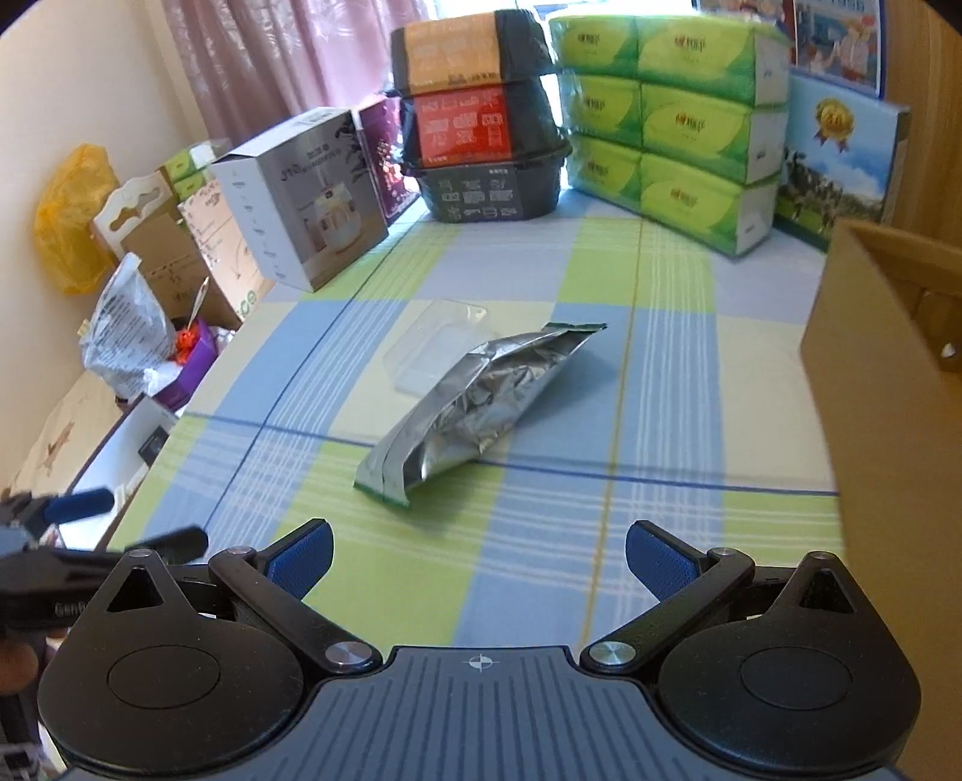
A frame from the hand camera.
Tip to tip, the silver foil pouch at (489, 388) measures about 6.4 inches.
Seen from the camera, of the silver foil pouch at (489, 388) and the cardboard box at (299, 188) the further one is the cardboard box.
